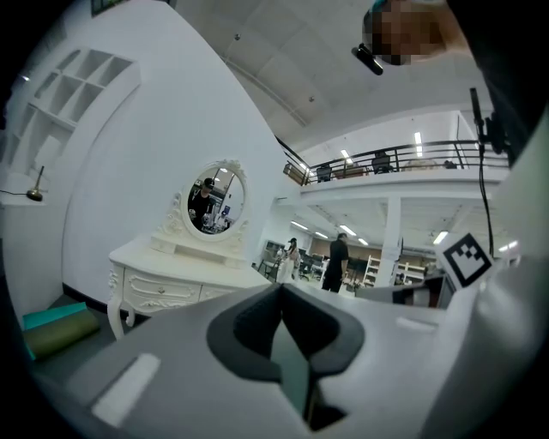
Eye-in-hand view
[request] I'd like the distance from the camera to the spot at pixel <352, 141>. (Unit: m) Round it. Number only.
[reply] 3.8
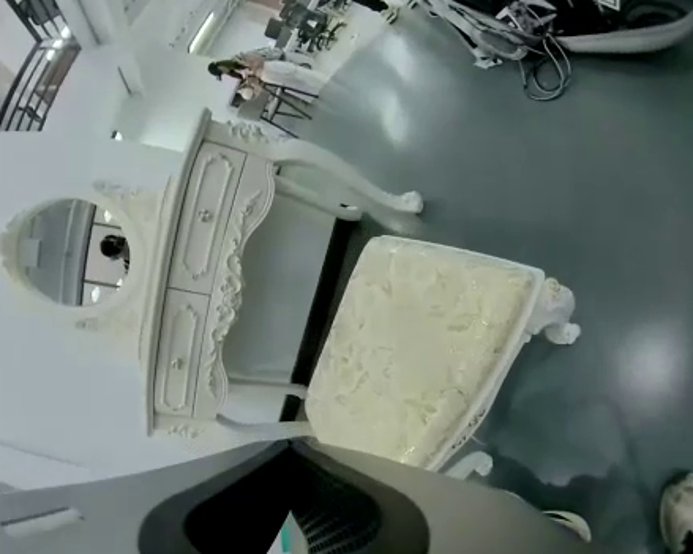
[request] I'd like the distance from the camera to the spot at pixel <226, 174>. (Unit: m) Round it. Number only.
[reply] 0.6
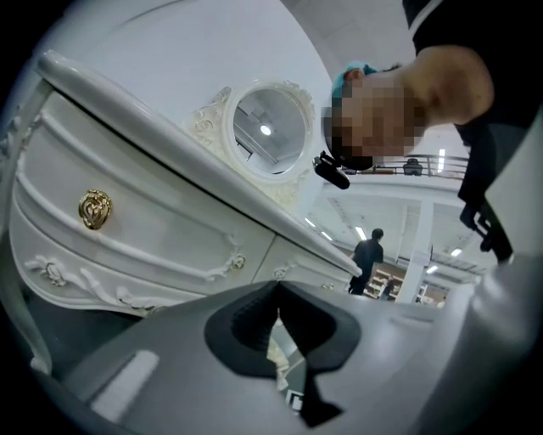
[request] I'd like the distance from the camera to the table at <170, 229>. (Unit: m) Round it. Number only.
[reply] 0.1
